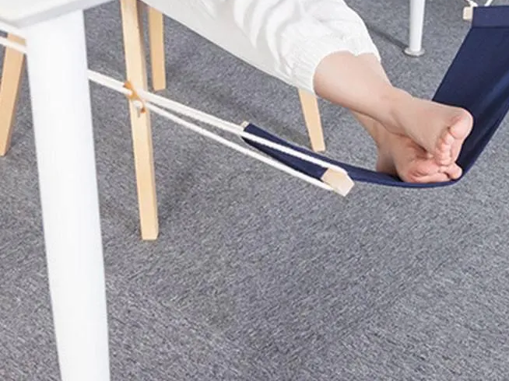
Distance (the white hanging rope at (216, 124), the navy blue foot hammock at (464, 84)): 0.54 m
